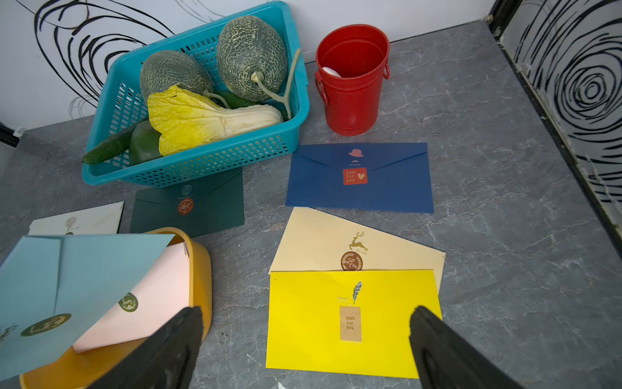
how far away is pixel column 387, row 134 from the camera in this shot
Approx. 36.8 centimeters.
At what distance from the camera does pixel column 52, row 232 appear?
Approx. 43.3 centimeters.
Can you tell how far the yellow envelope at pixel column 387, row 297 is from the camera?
Approx. 28.4 centimeters.
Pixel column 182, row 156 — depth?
Approx. 29.6 centimeters.
